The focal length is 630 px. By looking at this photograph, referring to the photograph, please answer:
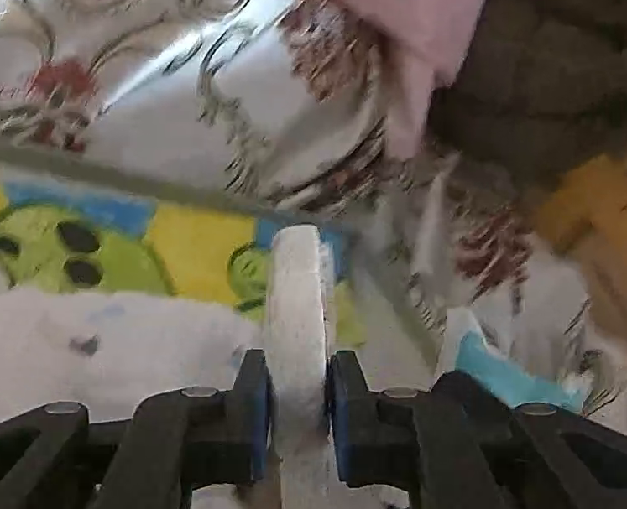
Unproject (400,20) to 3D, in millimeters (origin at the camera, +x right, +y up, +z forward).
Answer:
(81, 213, 543)

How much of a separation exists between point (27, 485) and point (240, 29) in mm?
374

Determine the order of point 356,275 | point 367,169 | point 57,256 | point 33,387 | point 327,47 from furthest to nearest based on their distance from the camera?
point 367,169
point 327,47
point 356,275
point 57,256
point 33,387

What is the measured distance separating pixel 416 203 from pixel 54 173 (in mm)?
320

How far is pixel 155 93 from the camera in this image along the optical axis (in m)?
0.367

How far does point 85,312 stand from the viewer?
199mm

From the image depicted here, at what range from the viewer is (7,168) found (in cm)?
30.6

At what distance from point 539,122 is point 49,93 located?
0.460m

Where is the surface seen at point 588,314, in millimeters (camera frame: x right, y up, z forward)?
(211, -48, 449)

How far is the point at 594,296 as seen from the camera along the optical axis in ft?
1.884

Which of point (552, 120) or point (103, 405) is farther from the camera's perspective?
point (552, 120)

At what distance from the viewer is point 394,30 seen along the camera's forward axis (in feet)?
1.796

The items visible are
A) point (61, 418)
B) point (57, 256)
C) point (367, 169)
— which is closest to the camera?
point (61, 418)

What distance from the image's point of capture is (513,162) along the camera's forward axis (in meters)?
0.617

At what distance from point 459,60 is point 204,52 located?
0.291 m

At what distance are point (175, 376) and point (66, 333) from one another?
0.037 m

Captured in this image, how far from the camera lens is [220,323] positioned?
0.221 metres

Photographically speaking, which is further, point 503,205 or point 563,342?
point 503,205

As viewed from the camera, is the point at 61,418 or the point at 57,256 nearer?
the point at 61,418

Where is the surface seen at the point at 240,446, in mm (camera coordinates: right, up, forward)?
(-11, -30, 95)

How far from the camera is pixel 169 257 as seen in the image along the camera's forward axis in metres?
0.349

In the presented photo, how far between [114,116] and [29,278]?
0.113m

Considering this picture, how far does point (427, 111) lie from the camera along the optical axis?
1.859ft
